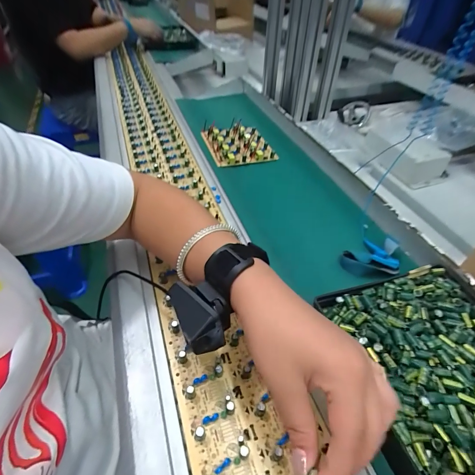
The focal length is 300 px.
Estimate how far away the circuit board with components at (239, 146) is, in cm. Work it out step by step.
Edge pixels: (200, 132), (278, 158)
True size: about 16.4 cm
Size in pixels = sqrt((278 - 200)^2 + (158 - 132)^2) = 82 px
Distance from the camera = focal length * true size / size in pixels = 300 * 16.4 / 82 = 60.0 cm
